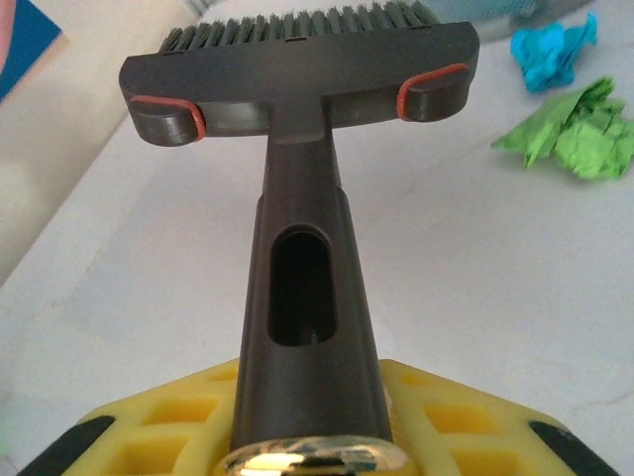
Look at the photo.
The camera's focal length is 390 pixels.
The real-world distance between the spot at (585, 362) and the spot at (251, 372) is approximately 17.7 centimetres.
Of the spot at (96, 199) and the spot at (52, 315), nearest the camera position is the spot at (52, 315).
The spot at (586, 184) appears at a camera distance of 21.3 centimetres.
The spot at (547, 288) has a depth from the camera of 19.8 centimetres.
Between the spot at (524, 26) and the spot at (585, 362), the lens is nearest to the spot at (585, 362).
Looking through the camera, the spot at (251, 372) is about 6.2 centimetres away.
